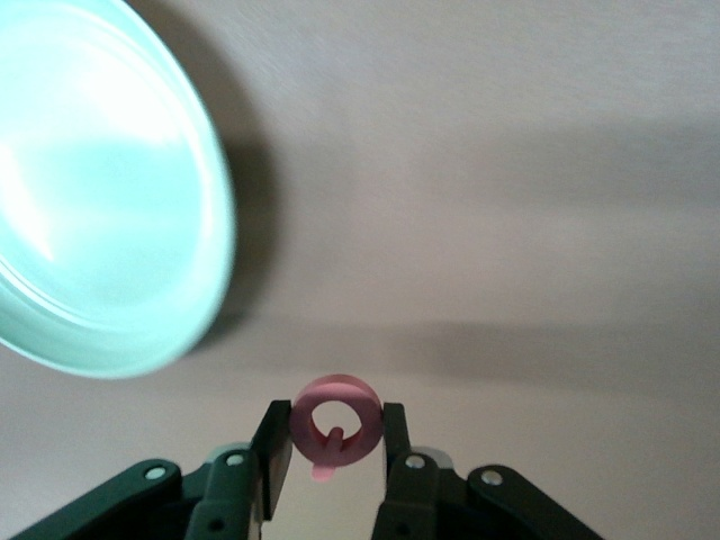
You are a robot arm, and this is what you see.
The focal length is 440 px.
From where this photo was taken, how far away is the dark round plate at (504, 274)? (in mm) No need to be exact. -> no dark round plate in view
